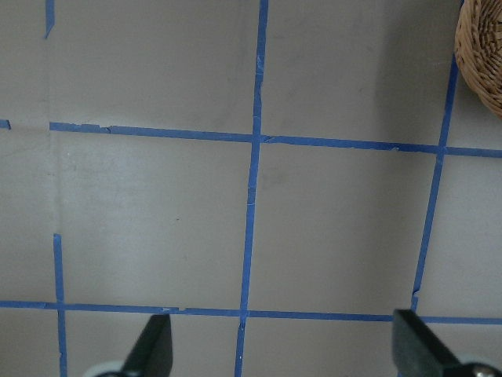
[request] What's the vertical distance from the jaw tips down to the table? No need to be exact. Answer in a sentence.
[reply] The tool tip's height over the table is 12 in.
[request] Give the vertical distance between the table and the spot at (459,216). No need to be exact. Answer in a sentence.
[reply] Relative to the table, the height of the spot at (459,216) is 0 in.
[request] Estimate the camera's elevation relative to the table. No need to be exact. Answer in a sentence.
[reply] The camera is 18 in above the table.
